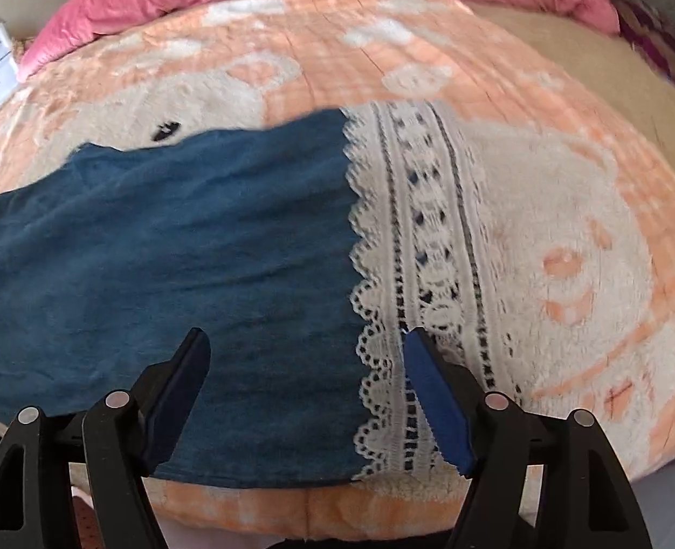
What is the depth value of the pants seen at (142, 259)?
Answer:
15.5 cm
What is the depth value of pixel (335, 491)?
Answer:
11.7 cm
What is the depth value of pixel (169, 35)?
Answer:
40.7 cm
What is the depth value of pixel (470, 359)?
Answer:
12.3 cm
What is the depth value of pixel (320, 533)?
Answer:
11.5 cm
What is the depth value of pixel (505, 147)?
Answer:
20.1 cm
